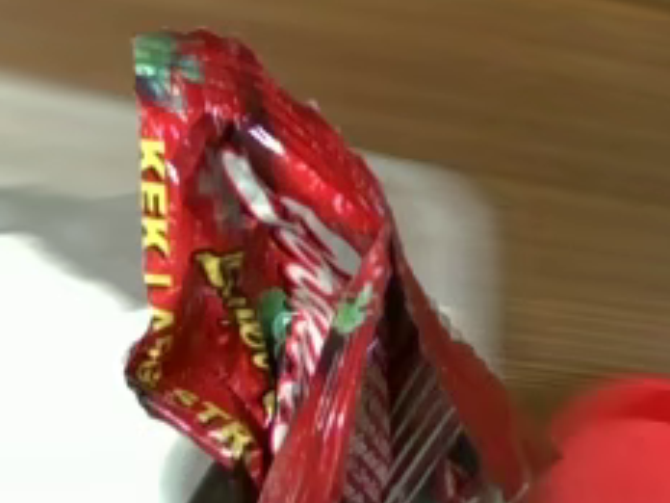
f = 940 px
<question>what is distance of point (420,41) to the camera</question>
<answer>Approximately 15.5 inches</answer>
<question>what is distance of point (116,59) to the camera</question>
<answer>Approximately 14.3 inches</answer>
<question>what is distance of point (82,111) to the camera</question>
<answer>Approximately 13.9 inches</answer>
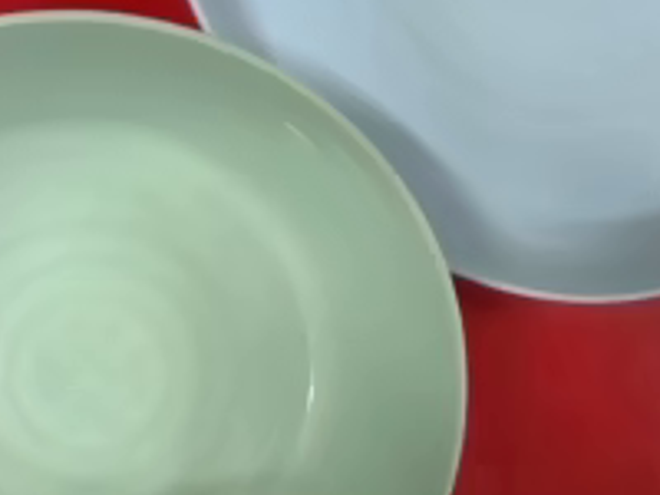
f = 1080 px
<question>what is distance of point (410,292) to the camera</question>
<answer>Approximately 7.6 inches</answer>
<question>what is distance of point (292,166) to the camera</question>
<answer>Approximately 8.0 inches</answer>
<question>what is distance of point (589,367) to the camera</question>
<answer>Approximately 9.6 inches</answer>
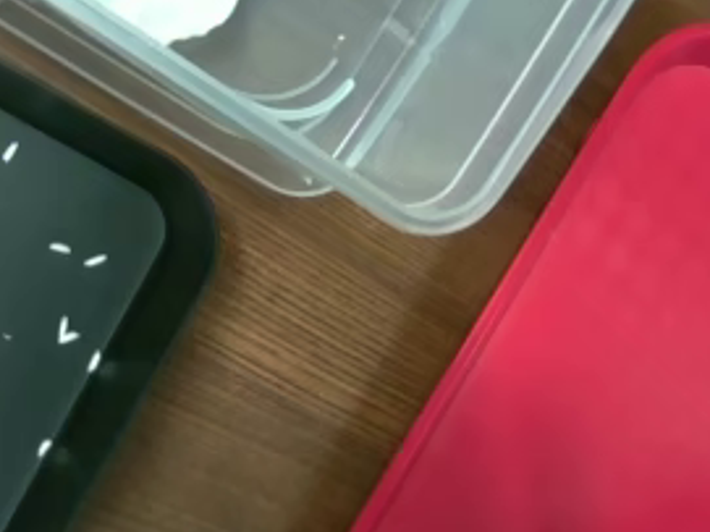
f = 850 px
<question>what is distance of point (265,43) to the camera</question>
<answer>Approximately 10.8 inches</answer>
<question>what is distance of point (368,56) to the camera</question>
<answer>Approximately 11.2 inches</answer>
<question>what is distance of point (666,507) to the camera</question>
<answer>Approximately 13.6 inches</answer>
